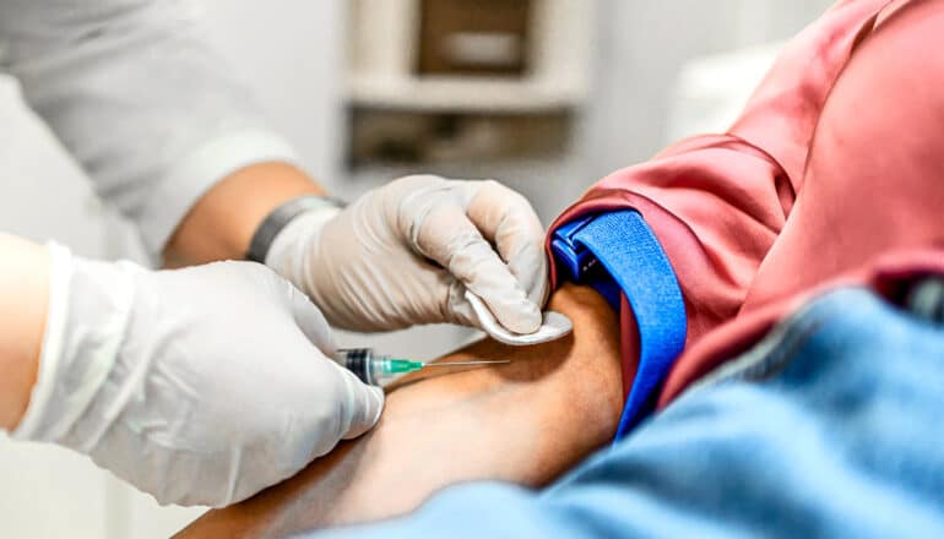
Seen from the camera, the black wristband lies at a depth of 0.88 metres.
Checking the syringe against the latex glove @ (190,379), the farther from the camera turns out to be the syringe.
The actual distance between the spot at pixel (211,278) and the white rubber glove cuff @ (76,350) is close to 0.08 metres.
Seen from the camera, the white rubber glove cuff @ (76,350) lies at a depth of 0.58 metres.
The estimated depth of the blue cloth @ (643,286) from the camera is 0.65 metres.
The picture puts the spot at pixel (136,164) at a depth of 0.96 metres.
